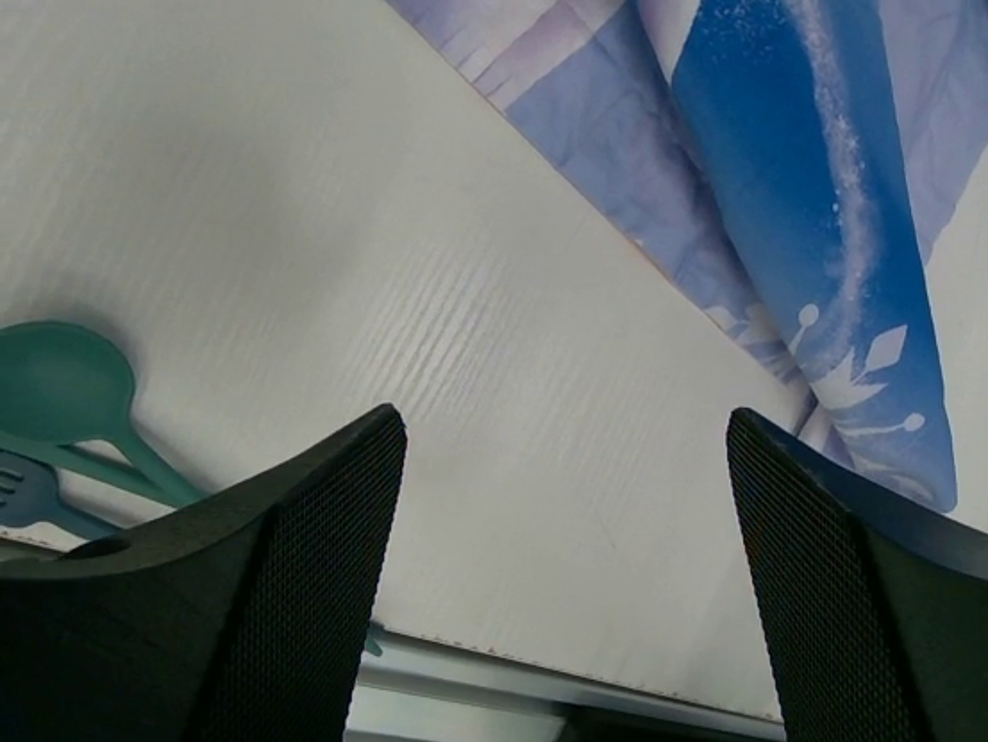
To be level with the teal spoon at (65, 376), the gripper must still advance 4.5 centimetres.
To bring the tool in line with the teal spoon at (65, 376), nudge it left.
